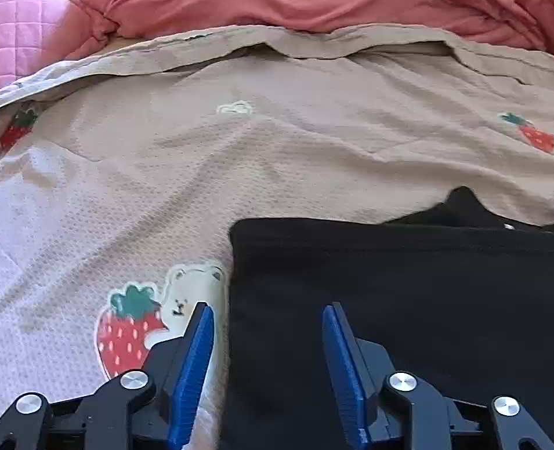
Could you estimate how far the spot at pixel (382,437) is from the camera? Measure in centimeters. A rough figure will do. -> ~6 centimeters
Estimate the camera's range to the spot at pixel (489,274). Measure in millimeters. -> ~192 millimeters
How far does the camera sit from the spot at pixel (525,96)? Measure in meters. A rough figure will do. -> ~0.35 meters
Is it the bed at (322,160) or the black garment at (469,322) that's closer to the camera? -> the black garment
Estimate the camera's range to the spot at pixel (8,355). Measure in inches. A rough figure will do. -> ~7 inches
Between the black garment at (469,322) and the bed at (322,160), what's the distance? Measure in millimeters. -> ~163 millimeters
